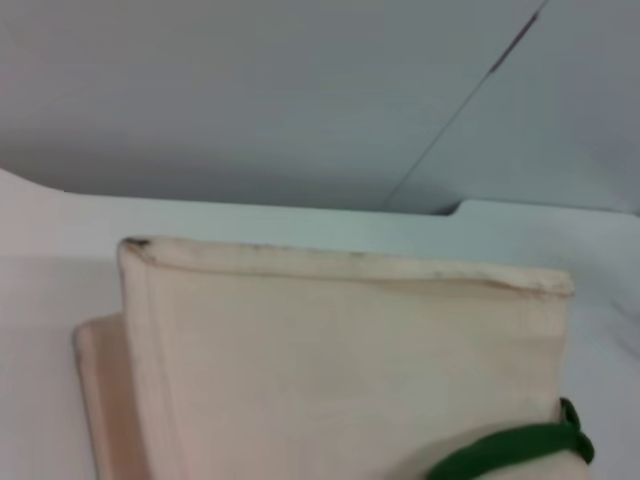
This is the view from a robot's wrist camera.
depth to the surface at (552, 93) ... 48.4 centimeters
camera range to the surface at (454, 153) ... 52.4 centimeters
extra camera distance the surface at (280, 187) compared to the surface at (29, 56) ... 15.7 centimeters
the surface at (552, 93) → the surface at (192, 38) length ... 28.4 centimeters
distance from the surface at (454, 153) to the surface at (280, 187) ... 15.2 centimeters
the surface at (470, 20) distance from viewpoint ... 40.1 centimeters
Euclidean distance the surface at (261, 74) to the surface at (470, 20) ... 14.1 centimeters
